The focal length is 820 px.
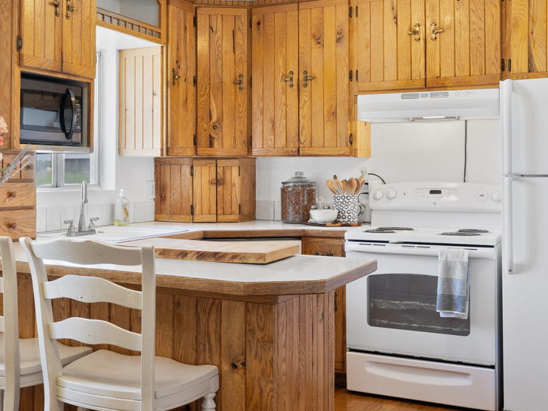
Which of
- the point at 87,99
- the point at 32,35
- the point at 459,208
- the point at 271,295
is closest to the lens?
the point at 271,295

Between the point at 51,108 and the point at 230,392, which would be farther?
the point at 51,108

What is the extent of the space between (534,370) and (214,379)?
84.6 inches

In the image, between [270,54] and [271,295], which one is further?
[270,54]

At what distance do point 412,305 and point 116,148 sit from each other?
1.87 meters

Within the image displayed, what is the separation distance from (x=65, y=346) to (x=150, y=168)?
252 centimetres

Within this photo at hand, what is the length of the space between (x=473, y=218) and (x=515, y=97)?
1.00m

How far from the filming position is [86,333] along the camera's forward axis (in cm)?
232

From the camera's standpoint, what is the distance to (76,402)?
2.36 m

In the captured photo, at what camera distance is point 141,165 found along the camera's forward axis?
5.15 metres

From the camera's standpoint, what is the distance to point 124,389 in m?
2.32

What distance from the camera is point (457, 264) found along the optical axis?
4379 mm

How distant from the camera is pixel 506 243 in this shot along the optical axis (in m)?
4.25

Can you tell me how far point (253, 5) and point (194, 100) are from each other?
71 cm

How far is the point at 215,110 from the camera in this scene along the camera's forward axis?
5.14m

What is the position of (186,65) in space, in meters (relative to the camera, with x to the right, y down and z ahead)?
(-0.54, -0.86, 4.97)

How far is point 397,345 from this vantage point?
4517 millimetres

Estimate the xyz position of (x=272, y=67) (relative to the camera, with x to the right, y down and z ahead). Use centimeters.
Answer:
(-2, -86, 519)

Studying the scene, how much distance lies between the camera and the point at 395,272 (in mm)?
4508

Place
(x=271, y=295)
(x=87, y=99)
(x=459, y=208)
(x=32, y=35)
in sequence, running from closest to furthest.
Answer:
(x=271, y=295), (x=32, y=35), (x=87, y=99), (x=459, y=208)

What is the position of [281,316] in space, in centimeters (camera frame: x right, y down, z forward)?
(1, 35, 265)

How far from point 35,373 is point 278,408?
30.4 inches

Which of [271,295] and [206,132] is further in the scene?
[206,132]
